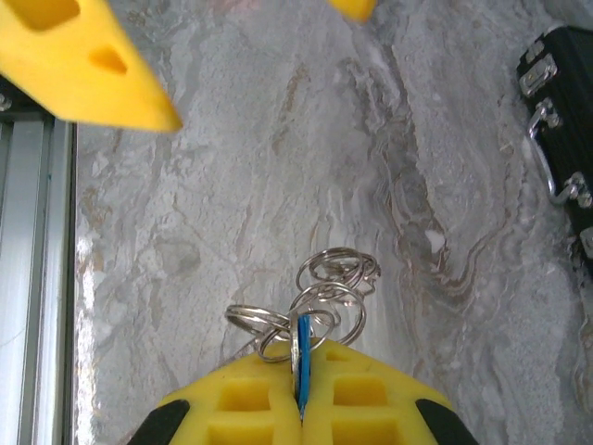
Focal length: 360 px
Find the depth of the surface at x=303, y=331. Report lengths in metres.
It's roughly 0.08 m from the lens.
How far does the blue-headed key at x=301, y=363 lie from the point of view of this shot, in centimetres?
It's about 7 cm away.
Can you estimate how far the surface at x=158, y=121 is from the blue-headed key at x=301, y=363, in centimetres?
Estimated: 6 cm.
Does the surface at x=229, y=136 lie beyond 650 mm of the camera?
no
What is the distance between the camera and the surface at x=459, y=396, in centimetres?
It's 27 cm away.
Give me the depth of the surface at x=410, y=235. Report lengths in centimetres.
Around 32 cm.
